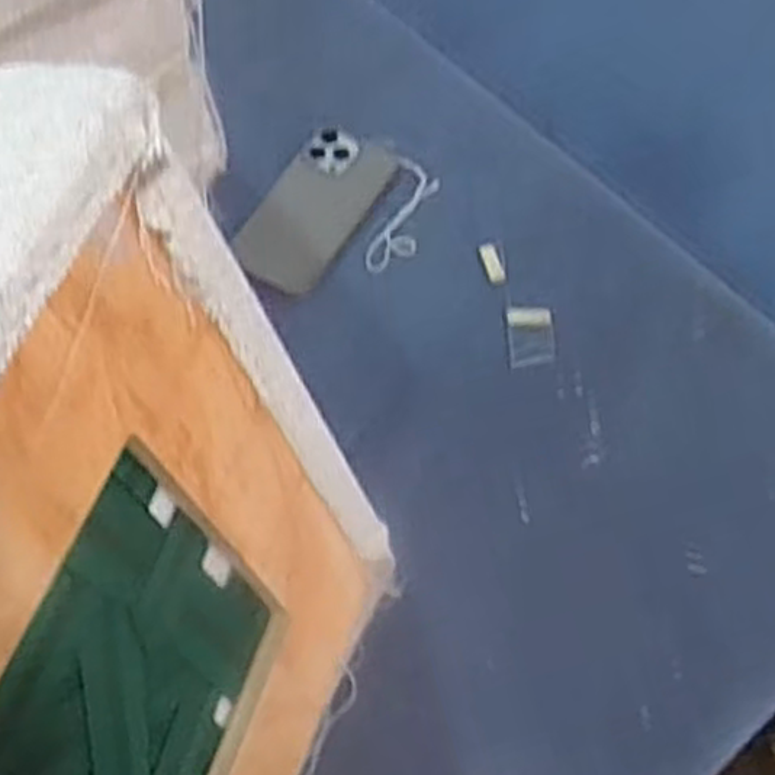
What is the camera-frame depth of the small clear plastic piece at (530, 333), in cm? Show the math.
Edge pixels: (529, 306), (529, 367)
True size across the view ≈ 4.9 cm
Size in pixels = 367 − 306 = 61 px
Focal length ≈ 1060 px
Depth = focal length × true size / size in pixels = 1060 × 4.9 / 61 = 85.1 cm
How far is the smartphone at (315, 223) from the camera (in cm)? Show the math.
Edge pixels: (367, 141), (259, 284)
True size across the view ≈ 15.1 cm
Size in pixels = √((367 − 259)² + (284 − 141)²) = 179 px
Depth = focal length × true size / size in pixels = 1060 × 15.1 / 179 = 89.4 cm
